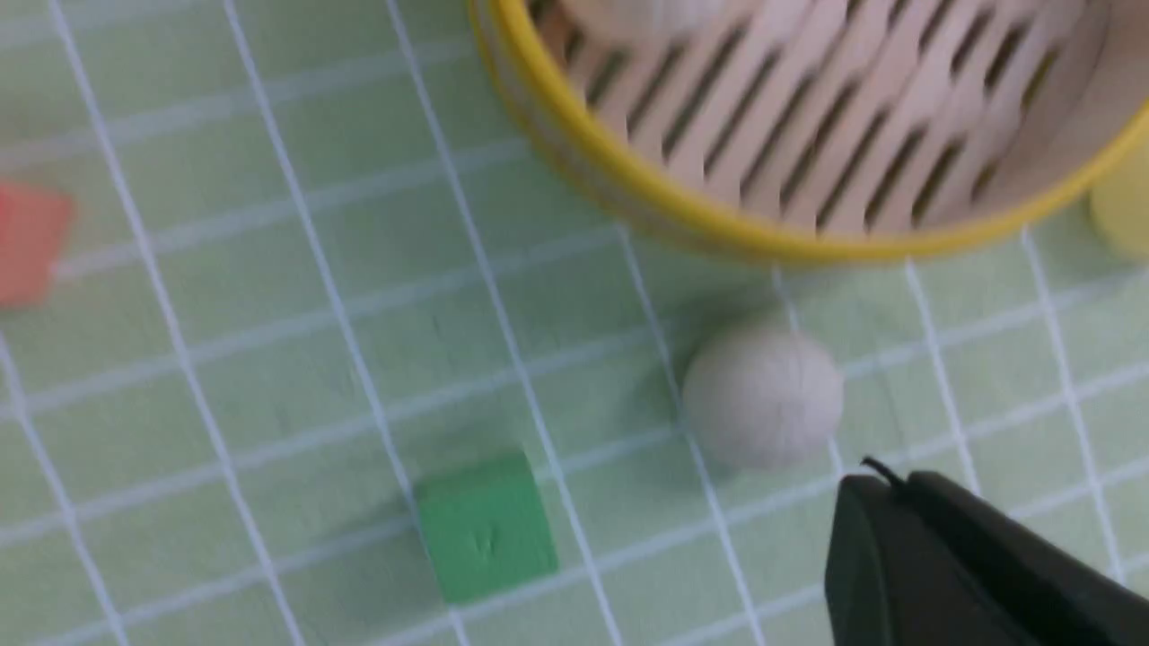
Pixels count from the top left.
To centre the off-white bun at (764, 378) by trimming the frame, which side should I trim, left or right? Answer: left
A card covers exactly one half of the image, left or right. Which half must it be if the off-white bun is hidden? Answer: right
